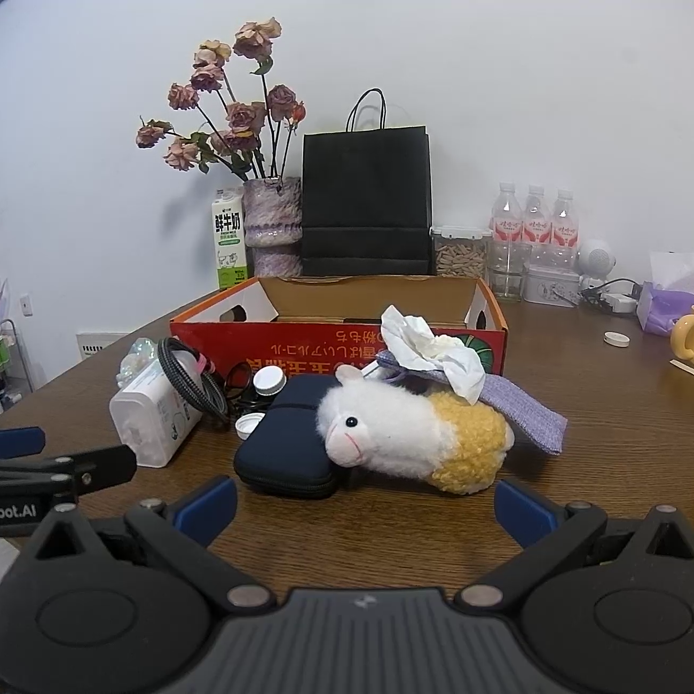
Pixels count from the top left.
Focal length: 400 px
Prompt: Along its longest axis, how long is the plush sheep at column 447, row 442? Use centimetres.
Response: Roughly 11.9 centimetres.

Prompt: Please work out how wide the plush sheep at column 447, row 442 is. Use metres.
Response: I'd say 0.050 metres.

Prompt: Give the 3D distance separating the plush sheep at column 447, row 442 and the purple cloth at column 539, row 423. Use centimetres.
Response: approx 6.9 centimetres

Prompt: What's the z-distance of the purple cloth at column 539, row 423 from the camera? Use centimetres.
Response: 24.0 centimetres, roughly.

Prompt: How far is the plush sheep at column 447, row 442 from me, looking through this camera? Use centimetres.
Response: Approximately 22.2 centimetres.

